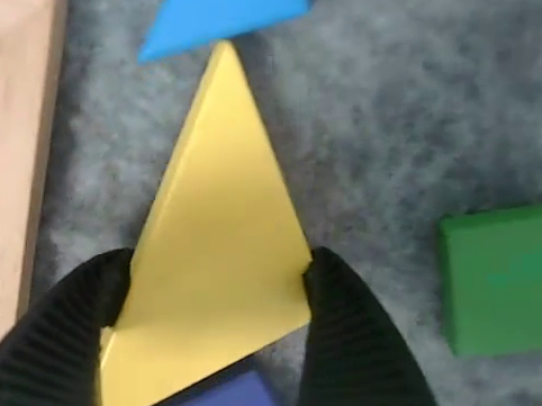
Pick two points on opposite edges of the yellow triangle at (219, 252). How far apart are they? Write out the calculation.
Actual size ≈ 3.7 cm
Opposite edges: (143, 227), (300, 279)
Size in the image = √((300 − 143)² + (279 − 227)²) = 165 px
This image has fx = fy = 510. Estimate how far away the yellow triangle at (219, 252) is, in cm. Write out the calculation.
Distance = focal length × actual size / size in the image = 510 × 3.7 / 165 = 11.4 cm
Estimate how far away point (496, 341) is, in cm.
12.0
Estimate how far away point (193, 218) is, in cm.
10.7
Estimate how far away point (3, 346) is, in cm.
8.7
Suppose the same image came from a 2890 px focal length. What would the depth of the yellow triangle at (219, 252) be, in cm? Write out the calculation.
Distance = focal length × actual size / size in the image = 2890 × 3.7 / 165 = 64.8 cm
